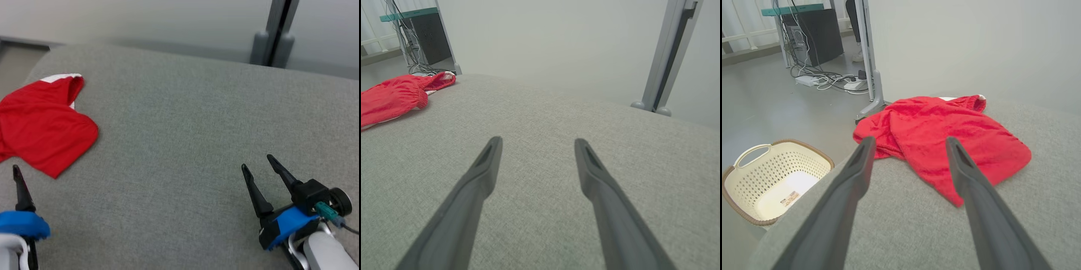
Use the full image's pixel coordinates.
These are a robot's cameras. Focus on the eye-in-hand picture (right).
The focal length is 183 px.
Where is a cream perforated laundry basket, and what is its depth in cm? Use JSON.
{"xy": [775, 179], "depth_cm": 66.2}
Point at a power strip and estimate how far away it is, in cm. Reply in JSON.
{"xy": [808, 80], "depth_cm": 157.2}
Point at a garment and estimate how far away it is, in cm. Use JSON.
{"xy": [926, 135], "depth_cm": 25.7}
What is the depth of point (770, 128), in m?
1.08
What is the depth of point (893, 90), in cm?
97.3
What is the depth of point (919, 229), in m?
0.18
